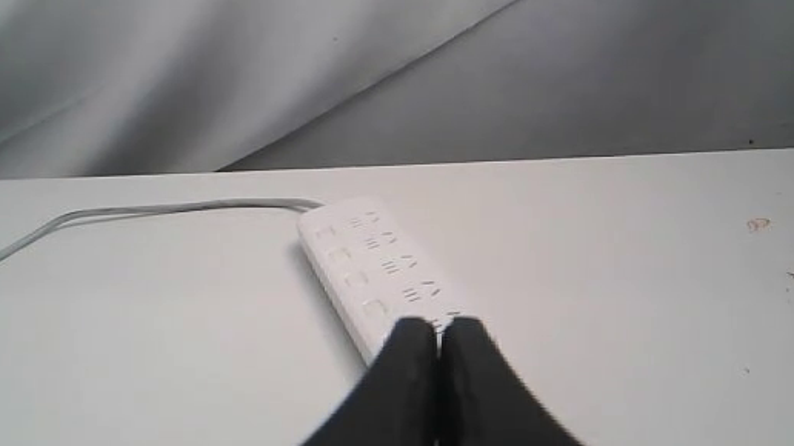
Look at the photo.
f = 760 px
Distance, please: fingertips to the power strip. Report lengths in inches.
15.5 inches
